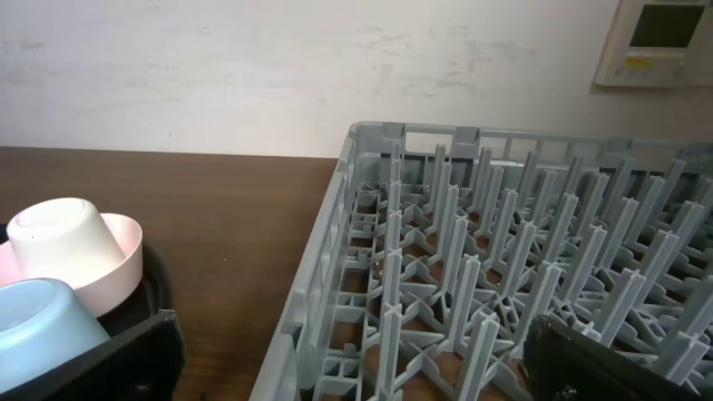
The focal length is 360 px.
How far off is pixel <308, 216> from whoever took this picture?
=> approx. 46 centimeters
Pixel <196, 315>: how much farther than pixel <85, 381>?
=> approx. 26 centimeters
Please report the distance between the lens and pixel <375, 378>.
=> approx. 25 centimeters
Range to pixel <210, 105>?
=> approx. 59 centimeters
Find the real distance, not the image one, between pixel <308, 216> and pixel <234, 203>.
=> approx. 11 centimeters
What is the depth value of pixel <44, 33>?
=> approx. 55 centimeters
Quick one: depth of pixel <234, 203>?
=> approx. 49 centimeters
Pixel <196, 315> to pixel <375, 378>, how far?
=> approx. 17 centimeters
